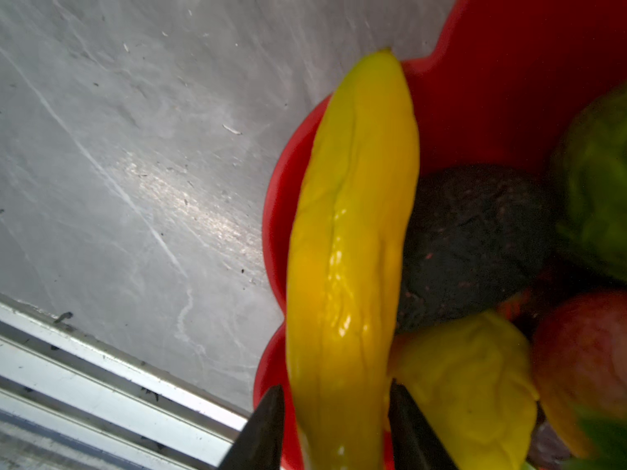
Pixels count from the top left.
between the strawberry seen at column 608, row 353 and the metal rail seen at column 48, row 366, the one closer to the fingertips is the strawberry.
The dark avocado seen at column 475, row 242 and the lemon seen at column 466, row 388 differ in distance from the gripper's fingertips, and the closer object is the lemon.
